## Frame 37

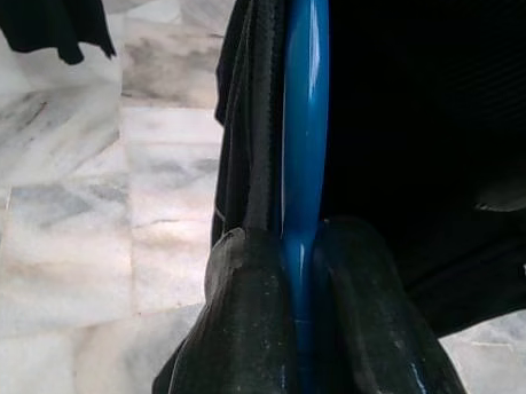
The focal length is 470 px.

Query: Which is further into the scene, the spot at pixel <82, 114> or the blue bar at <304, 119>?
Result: The spot at pixel <82, 114>
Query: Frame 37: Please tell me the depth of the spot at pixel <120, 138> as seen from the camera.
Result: 111.3 cm
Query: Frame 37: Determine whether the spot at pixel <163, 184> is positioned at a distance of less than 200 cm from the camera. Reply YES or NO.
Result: YES
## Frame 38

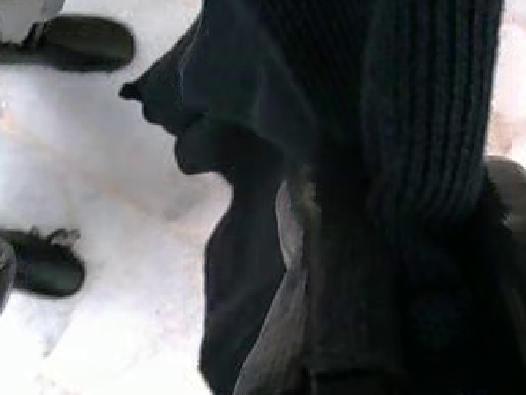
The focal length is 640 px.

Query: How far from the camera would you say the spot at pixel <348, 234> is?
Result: 6.7 cm
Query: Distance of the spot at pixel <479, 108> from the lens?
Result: 6.5 cm
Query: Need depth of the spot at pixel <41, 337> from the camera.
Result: 84.1 cm
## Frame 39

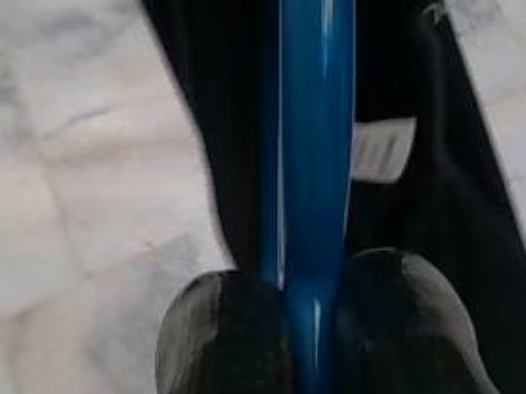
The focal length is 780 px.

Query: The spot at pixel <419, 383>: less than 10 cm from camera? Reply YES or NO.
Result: YES
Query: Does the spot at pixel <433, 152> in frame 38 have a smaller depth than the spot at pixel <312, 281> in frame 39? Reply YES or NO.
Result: YES
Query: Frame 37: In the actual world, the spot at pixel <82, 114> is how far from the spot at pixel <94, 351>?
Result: 60.1 cm
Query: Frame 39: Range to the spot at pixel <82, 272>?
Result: 88.7 cm
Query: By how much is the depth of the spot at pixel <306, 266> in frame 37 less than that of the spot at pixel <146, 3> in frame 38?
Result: 79.5 cm
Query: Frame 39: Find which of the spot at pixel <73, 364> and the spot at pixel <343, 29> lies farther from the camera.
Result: The spot at pixel <73, 364>
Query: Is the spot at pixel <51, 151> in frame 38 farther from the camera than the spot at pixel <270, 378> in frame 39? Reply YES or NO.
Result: YES
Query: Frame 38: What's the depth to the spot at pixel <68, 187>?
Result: 85.8 cm
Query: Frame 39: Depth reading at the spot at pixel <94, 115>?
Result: 96.6 cm
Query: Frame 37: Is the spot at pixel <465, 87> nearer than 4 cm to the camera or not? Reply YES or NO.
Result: NO
